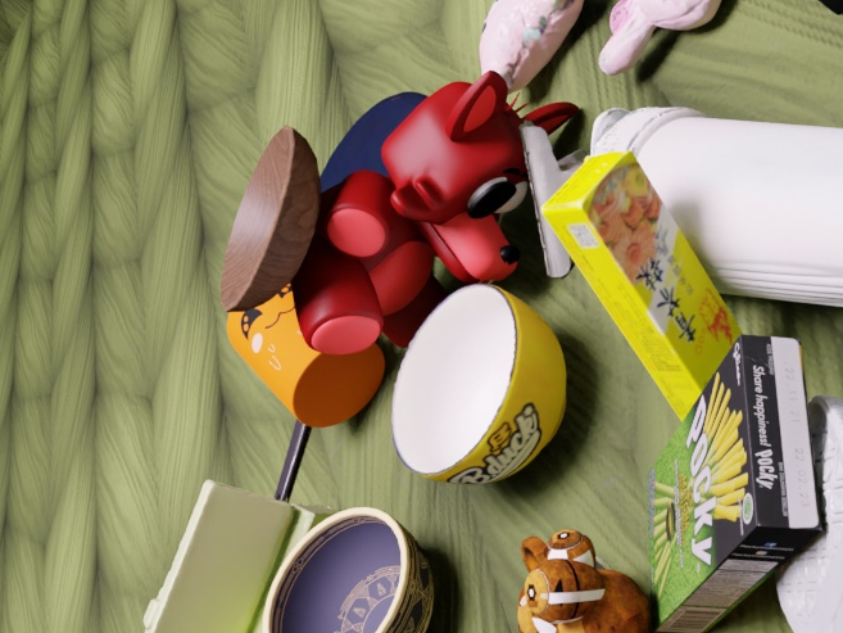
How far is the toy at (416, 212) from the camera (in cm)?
74.0
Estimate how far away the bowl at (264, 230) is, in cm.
71.0
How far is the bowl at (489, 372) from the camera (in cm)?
69.3
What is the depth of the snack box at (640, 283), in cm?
54.3
